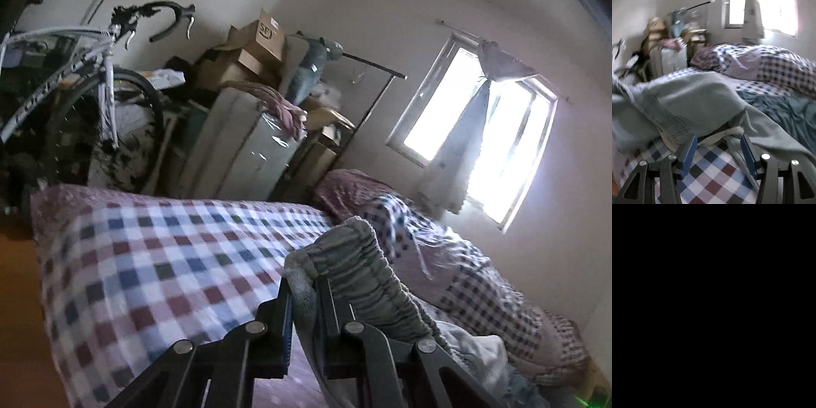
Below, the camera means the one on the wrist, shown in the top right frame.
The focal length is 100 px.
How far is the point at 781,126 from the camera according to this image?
0.260m

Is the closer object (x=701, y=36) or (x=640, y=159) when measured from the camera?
(x=640, y=159)

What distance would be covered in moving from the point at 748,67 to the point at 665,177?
732 millimetres

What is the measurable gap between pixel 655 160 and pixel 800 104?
49.1cm

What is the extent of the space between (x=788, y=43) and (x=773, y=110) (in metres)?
1.021

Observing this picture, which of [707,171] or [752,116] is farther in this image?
[752,116]

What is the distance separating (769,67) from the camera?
0.604 metres

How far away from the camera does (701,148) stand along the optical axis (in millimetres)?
227

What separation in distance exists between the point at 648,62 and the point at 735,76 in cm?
131.6

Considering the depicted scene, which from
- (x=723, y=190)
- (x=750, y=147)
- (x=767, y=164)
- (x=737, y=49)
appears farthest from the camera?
(x=737, y=49)

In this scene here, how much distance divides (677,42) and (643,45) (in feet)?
2.444

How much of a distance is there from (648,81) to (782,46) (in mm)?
1879

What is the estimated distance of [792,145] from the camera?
17.2 cm

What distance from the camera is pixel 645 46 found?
1.191 metres

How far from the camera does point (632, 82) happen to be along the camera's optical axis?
1.126 m

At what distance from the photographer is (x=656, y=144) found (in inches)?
9.12

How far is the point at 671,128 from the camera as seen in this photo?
0.690ft

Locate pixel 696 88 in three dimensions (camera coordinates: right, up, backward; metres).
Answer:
(-0.034, 0.026, -0.203)

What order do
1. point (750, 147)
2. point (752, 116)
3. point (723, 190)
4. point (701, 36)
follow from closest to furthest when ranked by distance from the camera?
point (750, 147) < point (723, 190) < point (752, 116) < point (701, 36)

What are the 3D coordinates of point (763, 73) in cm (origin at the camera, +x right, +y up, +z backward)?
(32.4, 19.5, -62.2)

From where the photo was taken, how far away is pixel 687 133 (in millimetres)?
214

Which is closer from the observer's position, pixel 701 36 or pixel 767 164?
pixel 767 164

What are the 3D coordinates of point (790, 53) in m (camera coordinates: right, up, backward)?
(0.627, 0.424, -0.632)
